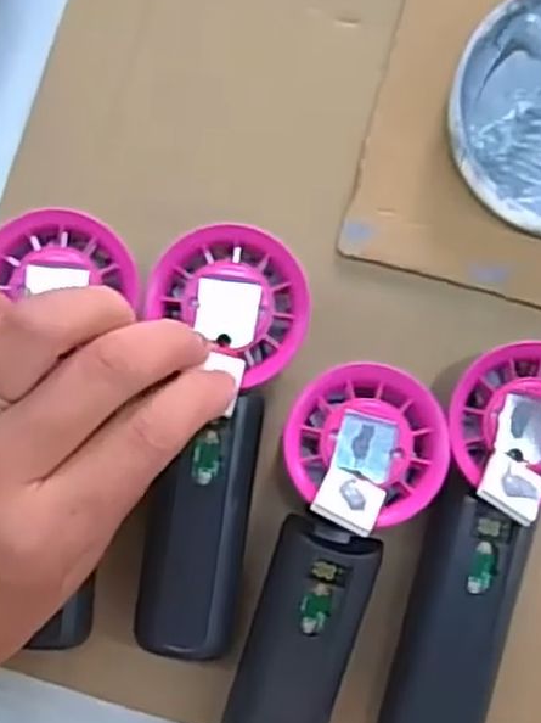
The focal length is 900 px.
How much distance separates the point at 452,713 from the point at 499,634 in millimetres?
34

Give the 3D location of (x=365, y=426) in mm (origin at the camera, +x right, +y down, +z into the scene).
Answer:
(34, 24, 322)

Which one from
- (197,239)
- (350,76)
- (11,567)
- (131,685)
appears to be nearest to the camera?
(11,567)

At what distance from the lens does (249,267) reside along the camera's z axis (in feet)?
1.052

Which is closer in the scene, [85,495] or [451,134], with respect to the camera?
[85,495]

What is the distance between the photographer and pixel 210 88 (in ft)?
1.263

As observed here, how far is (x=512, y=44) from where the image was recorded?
0.384 meters

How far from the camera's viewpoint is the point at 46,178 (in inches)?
14.38

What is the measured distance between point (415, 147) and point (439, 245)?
1.66 inches

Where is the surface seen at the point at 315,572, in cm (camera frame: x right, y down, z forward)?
(1.6, 7.4, 31.2)

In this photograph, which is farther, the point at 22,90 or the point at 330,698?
the point at 22,90

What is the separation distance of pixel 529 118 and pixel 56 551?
0.864 ft

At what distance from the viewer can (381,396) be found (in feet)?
1.063

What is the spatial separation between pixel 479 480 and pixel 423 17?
0.661 feet

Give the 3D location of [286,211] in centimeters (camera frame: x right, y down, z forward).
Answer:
(0.6, -6.1, 37.8)

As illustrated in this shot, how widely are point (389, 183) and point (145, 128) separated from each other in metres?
0.103

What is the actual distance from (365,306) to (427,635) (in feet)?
0.433

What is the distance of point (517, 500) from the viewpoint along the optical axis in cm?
30.6

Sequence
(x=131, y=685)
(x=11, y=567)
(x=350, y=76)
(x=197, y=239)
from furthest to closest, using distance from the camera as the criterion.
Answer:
(x=350, y=76), (x=131, y=685), (x=197, y=239), (x=11, y=567)

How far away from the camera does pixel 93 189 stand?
0.365m

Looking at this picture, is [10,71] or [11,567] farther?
[10,71]

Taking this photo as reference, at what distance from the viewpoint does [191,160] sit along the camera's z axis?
0.378 metres

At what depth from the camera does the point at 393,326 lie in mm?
373
